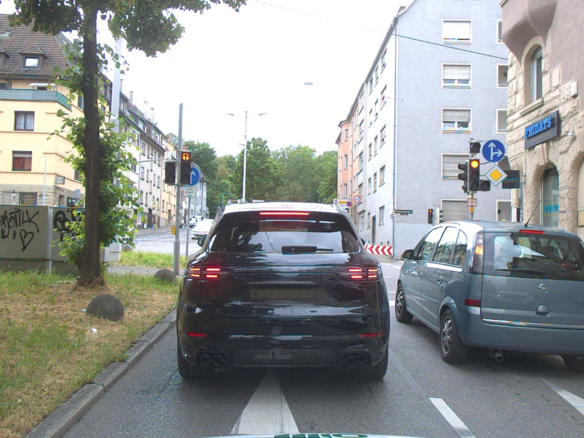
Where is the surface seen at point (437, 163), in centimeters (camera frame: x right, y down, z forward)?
(899, -326, 3633)

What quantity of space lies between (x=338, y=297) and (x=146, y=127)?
76332 mm

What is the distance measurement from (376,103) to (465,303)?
1622 inches

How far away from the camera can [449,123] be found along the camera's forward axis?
36791 millimetres

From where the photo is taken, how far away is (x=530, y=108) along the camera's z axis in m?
16.5

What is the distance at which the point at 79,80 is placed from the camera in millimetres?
9585

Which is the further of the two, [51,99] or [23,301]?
[51,99]

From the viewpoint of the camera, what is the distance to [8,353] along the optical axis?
5.64 metres

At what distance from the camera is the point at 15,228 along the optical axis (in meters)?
12.2

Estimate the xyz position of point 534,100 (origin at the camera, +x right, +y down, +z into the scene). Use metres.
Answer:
(6.97, -3.24, 16.96)

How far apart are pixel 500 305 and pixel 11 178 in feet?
153

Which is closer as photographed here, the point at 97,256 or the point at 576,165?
the point at 97,256

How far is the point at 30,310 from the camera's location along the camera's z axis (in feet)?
26.0

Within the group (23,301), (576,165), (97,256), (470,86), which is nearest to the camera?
(23,301)

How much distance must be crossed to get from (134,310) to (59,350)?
9.44 feet

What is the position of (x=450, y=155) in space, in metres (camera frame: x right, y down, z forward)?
(9.81, -3.75, 36.43)

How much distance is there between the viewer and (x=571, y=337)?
20.2 ft

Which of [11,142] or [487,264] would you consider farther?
[11,142]

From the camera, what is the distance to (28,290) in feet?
30.3

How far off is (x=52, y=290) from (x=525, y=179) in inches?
513

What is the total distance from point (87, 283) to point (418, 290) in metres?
5.34

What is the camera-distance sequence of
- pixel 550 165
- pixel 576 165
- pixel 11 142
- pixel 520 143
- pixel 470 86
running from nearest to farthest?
pixel 576 165, pixel 550 165, pixel 520 143, pixel 470 86, pixel 11 142

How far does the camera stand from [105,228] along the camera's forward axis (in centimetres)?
1008
